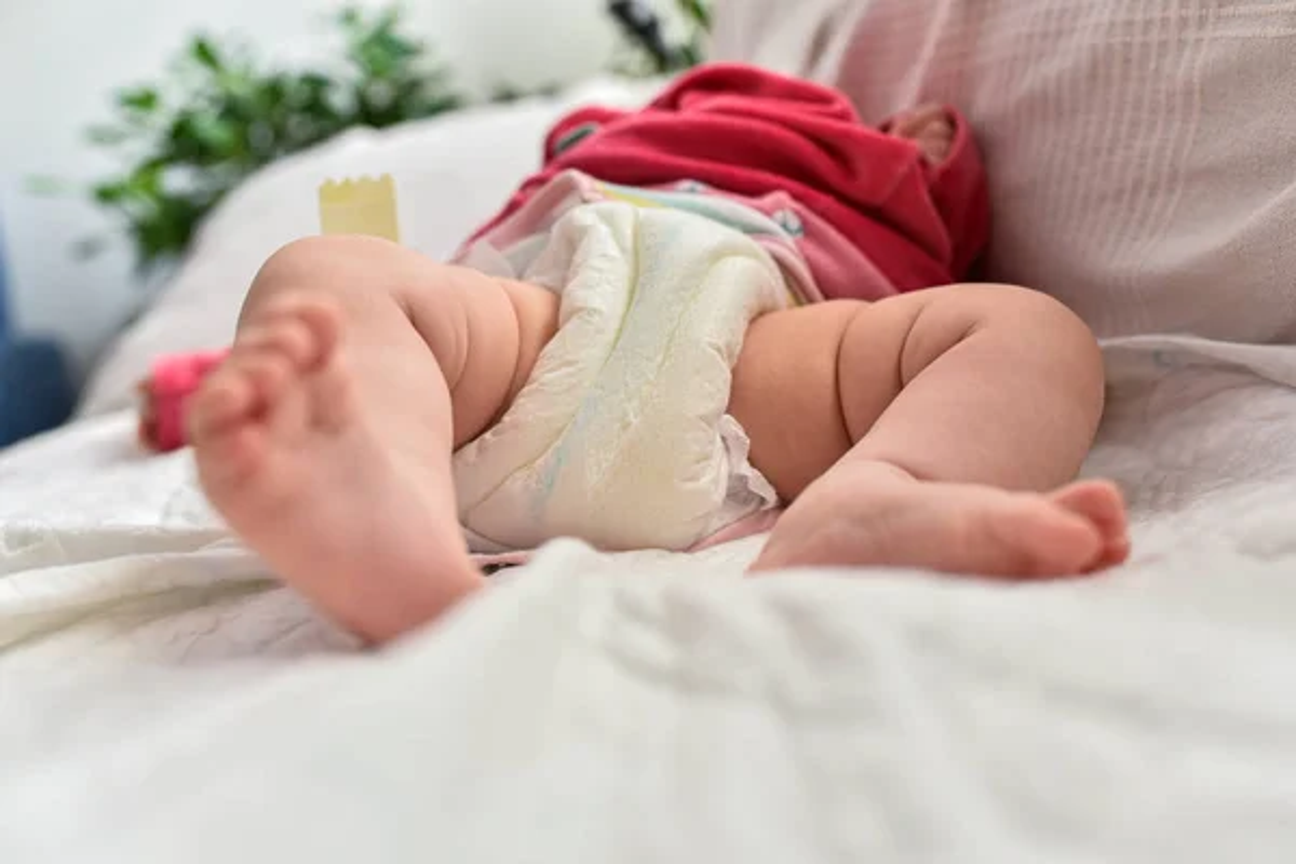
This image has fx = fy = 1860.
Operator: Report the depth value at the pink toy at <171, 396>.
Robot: 0.726 m.
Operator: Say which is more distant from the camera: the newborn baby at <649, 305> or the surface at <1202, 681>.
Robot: The newborn baby at <649, 305> is the more distant one.
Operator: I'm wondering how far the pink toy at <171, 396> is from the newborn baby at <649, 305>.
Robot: It comes to 0.266 m.
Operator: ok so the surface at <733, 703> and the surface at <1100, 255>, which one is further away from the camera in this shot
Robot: Looks like the surface at <1100, 255>.
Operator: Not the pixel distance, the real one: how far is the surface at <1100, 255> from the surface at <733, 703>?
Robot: Looks like 0.267 m.
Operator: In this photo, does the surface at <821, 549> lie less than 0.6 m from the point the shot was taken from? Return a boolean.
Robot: True
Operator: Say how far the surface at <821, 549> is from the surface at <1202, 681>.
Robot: 0.091 m or so.
